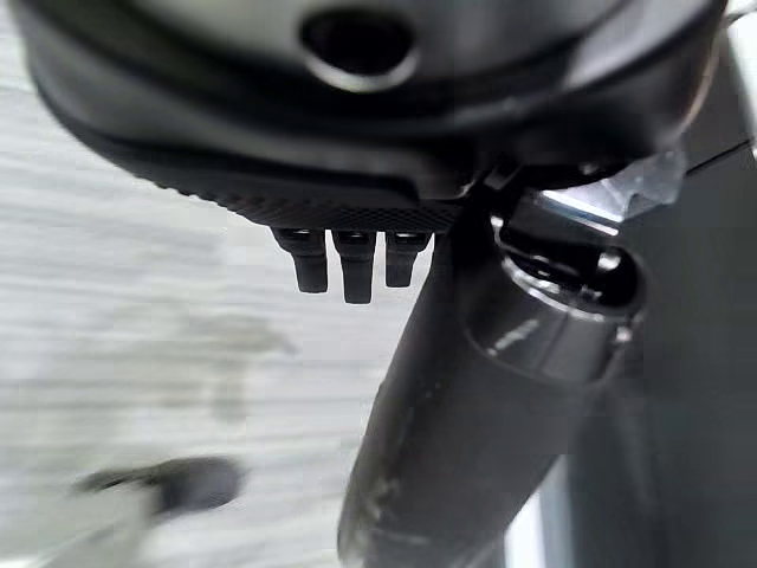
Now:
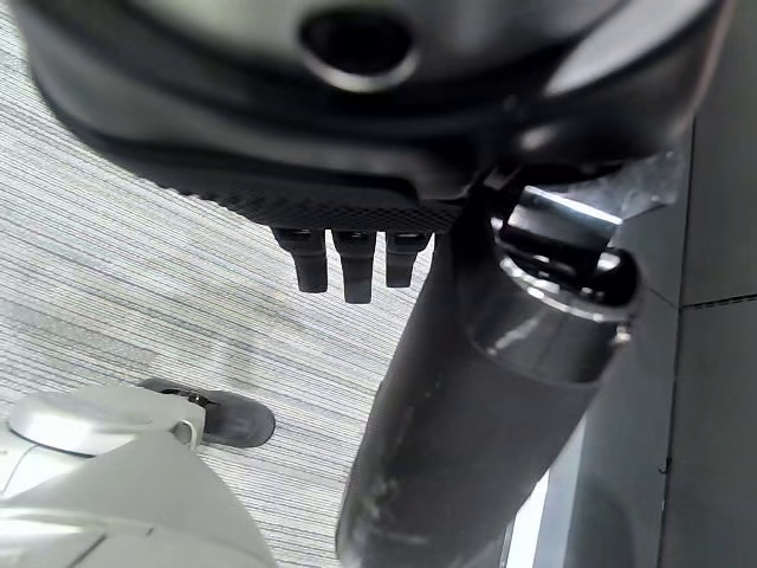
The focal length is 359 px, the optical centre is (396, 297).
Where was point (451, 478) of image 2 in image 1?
on the gripper
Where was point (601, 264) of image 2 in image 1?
on the gripper
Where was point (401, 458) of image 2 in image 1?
on the gripper
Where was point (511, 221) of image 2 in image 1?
moved
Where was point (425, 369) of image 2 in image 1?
on the gripper
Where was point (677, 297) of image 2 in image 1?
hidden
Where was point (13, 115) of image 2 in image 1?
out of view
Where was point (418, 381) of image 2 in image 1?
on the gripper
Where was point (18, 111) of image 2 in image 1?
out of view
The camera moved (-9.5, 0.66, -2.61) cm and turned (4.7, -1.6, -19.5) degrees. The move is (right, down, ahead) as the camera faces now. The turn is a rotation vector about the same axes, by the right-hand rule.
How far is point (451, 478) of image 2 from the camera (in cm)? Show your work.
Match in image 1: it moves with the camera, so can't triangulate
Estimated depth ~ 8.0 cm
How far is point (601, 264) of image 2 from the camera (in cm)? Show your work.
Match in image 1: it moves with the camera, so can't triangulate
Estimated depth ~ 7.0 cm
